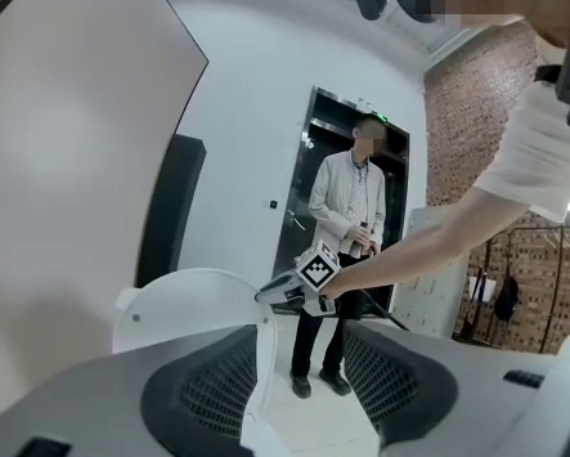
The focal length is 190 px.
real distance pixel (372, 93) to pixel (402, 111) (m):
0.7
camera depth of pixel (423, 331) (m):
2.1
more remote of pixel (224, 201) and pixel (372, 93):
pixel (372, 93)
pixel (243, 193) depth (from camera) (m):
2.3
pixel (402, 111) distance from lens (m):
2.9
